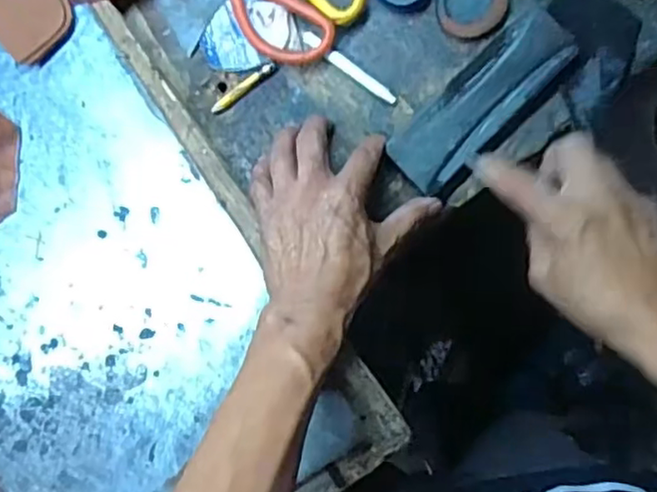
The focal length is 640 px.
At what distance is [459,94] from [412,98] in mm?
35

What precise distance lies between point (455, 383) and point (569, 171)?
902 millimetres

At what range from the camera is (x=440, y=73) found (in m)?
0.485

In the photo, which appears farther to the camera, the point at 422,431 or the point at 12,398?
the point at 422,431

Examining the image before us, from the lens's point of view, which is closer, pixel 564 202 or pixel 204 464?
pixel 204 464

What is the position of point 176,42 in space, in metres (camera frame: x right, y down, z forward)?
(-0.121, -0.162, 0.512)

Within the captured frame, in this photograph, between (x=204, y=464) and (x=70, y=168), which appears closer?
(x=204, y=464)

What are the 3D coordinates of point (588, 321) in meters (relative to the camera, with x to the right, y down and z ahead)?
(0.159, 0.046, 0.395)

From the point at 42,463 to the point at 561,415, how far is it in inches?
42.98

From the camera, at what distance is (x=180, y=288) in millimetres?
466

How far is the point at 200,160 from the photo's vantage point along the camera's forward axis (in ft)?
1.551

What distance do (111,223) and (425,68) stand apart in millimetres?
263

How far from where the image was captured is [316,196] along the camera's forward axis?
0.421 m

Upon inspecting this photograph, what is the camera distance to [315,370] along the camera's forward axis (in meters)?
0.372

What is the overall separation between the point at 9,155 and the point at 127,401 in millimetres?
211

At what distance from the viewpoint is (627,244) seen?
0.391m

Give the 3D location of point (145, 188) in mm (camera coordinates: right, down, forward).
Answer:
(-137, -43, 479)

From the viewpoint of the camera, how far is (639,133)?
2.137ft

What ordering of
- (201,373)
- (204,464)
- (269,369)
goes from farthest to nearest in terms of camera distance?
(201,373)
(269,369)
(204,464)

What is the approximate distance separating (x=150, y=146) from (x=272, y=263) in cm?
13.5

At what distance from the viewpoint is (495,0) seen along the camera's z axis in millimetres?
474

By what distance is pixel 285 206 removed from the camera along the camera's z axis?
0.434 meters

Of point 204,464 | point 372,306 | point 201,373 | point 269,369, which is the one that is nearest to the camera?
point 204,464
